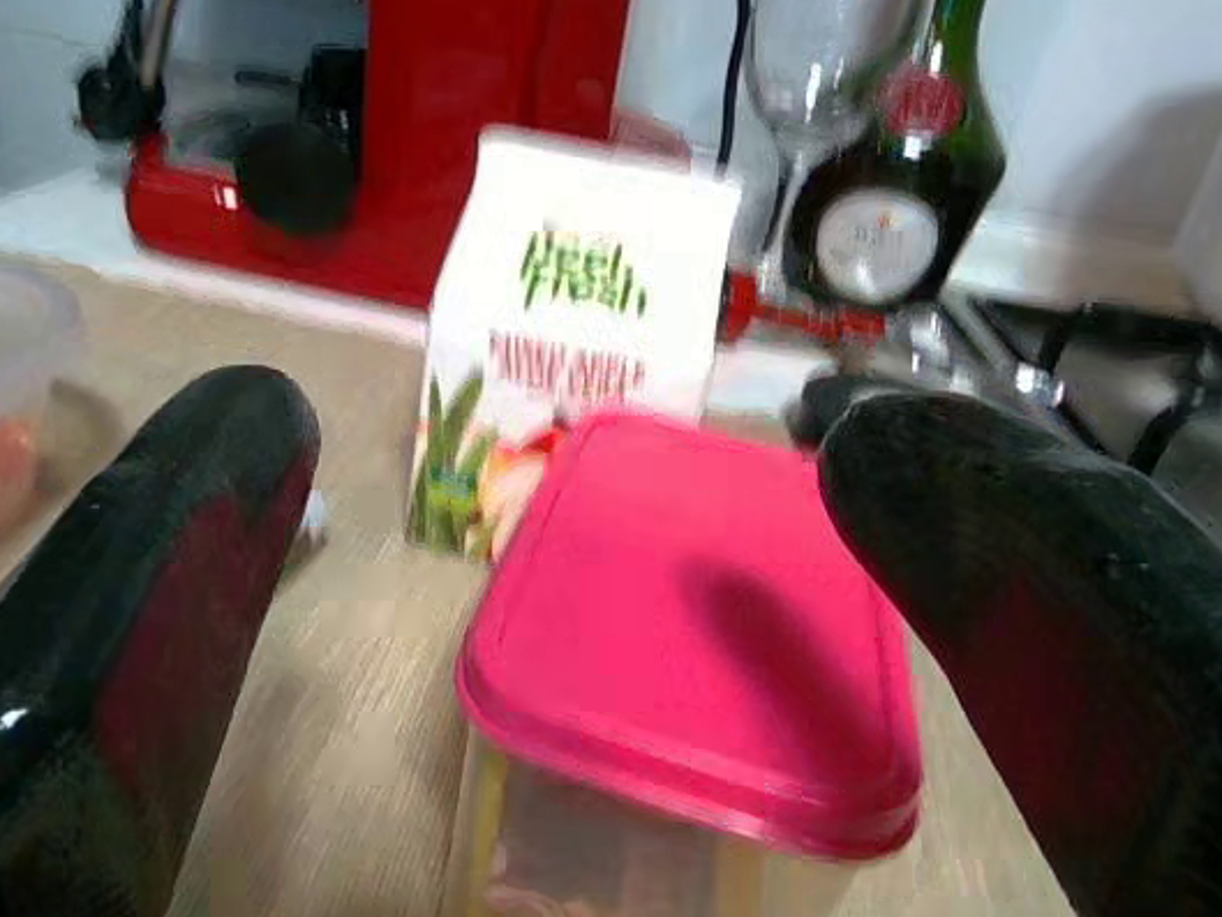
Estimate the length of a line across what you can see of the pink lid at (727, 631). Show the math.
True size: about 5.8 cm
Edges: (505, 557), (910, 692)
Size in pixels = sqrt((910 - 505)^2 + (692 - 557)^2) = 427 px
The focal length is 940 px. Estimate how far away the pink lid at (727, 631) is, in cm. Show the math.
Depth = focal length * true size / size in pixels = 940 * 5.8 / 427 = 12.8 cm
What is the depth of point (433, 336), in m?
0.231
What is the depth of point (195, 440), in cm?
7.8
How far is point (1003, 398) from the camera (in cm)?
38.5
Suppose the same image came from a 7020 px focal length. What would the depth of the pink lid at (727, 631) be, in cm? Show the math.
Depth = focal length * true size / size in pixels = 7020 * 5.8 / 427 = 95.4 cm
